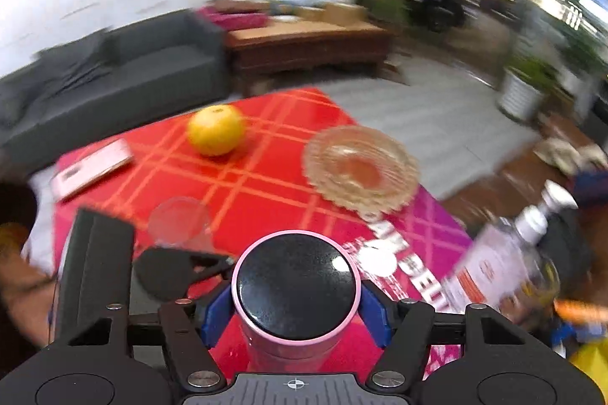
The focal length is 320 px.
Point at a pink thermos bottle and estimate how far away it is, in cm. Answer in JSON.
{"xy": [295, 287], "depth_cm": 13.6}
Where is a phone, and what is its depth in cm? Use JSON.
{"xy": [114, 156], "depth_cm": 50.8}
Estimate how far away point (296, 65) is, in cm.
201.1
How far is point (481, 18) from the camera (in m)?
2.71
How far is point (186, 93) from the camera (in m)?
1.77
